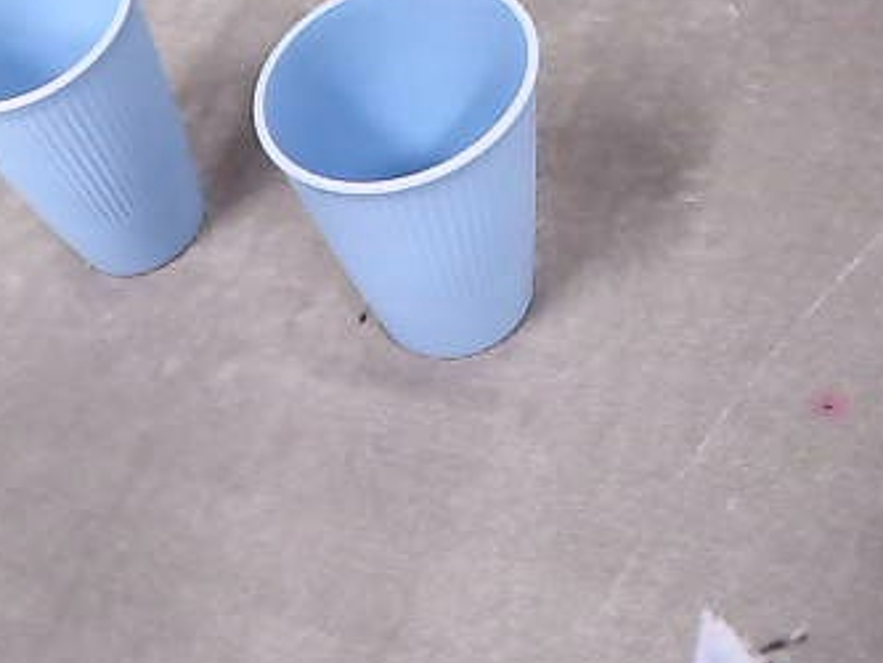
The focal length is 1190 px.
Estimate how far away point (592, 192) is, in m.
0.434
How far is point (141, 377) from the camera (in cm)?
45.3
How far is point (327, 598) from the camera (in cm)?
38.8
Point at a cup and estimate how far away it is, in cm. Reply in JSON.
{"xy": [30, 49], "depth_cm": 44.7}
